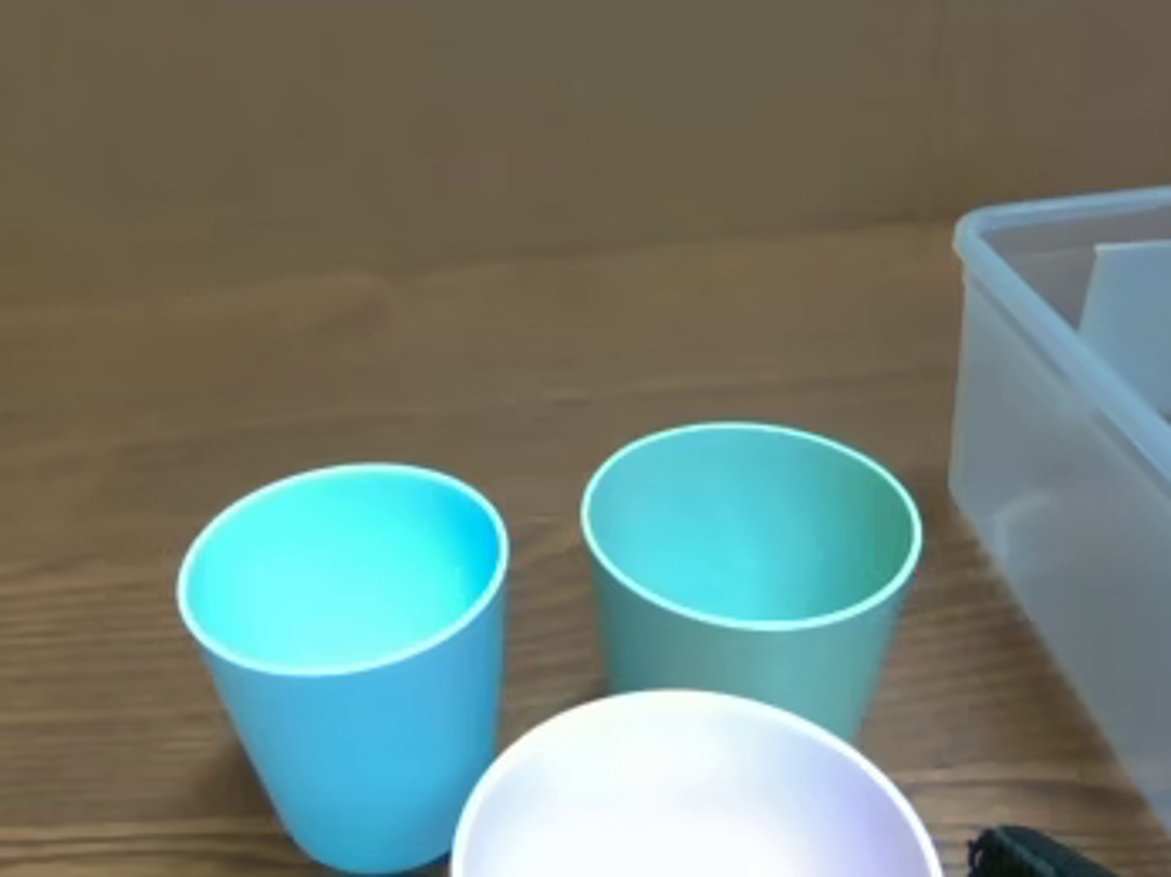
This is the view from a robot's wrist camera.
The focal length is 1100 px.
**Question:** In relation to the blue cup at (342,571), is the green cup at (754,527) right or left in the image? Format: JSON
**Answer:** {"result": "right"}

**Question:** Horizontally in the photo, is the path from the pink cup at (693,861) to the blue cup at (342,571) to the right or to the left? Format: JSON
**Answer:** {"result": "left"}

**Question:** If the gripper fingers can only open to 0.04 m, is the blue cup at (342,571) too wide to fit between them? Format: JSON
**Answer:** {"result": true}

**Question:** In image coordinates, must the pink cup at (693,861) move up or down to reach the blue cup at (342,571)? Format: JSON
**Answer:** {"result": "up"}

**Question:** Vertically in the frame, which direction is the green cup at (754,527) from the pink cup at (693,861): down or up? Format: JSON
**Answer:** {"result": "up"}

